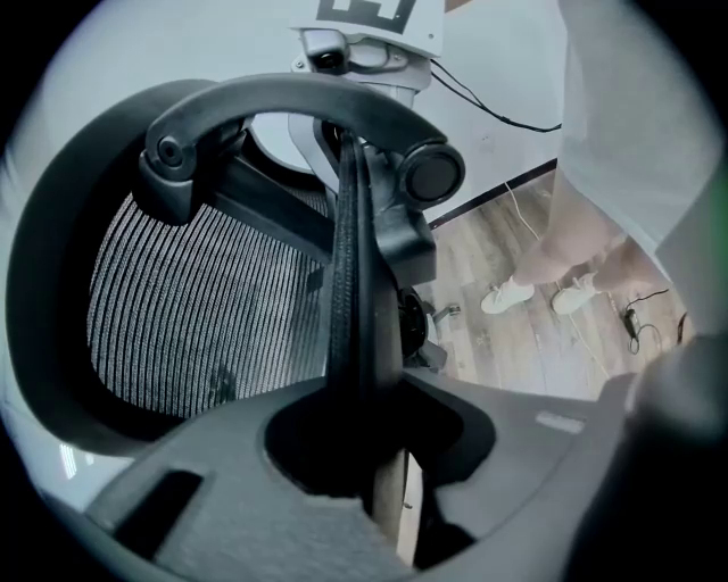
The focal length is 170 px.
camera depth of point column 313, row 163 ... 0.135 m.
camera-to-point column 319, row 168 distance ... 0.139 m.
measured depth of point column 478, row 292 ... 0.913 m.
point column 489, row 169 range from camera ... 0.842 m.
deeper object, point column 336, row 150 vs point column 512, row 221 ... Point column 512, row 221.
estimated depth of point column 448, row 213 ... 1.136 m.
